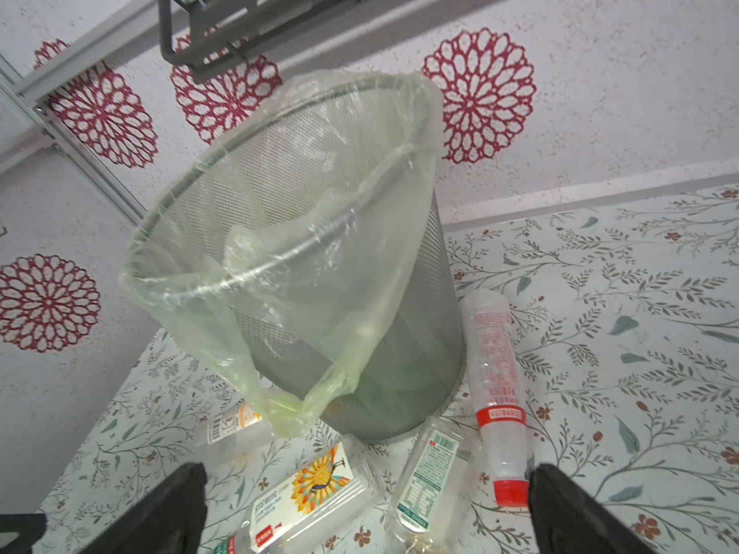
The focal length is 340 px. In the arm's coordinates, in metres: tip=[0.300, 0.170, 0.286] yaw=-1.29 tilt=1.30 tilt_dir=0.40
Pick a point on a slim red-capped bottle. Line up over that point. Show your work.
Slim red-capped bottle: at (496, 394)
Where the gripper would land: below the image
Error right in the image ≈ 0.039 m
Error up in the image ≈ 0.135 m
Image right, in the arm's axes = (cos(yaw), sin(yaw)) = (cos(-1.29), sin(-1.29)) = (0.277, -0.961)
Image up, in the arm's axes = (-sin(yaw), cos(yaw)) = (0.961, 0.277)
Move = error right × image right + error up × image up = 0.039 × (0.277, -0.961) + 0.135 × (0.961, 0.277) = (0.141, 0.000) m
Goal = tip + move = (0.300, 0.170) + (0.141, 0.000) = (0.441, 0.170) m
Distance to move = √(0.141² + 0.000²) = 0.141 m
Already lined up (within 0.02 m)? 0.141 ≥ 0.02, so no
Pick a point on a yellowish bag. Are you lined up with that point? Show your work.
Yellowish bag: at (298, 321)
Where the gripper would land: below the image
Error right in the image ≈ -0.049 m
Error up in the image ≈ 0.090 m
Image right, in the arm's axes = (cos(yaw), sin(yaw)) = (cos(-1.29), sin(-1.29)) = (0.277, -0.961)
Image up, in the arm's axes = (-sin(yaw), cos(yaw)) = (0.961, 0.277)
Move = error right × image right + error up × image up = -0.049 × (0.277, -0.961) + 0.090 × (0.961, 0.277) = (0.073, 0.072) m
Goal = tip + move = (0.300, 0.170) + (0.073, 0.072) = (0.373, 0.242) m
Distance to move = √(0.073² + 0.072²) = 0.103 m
Lined up (within 0.02 m)? 0.103 ≥ 0.02, so no
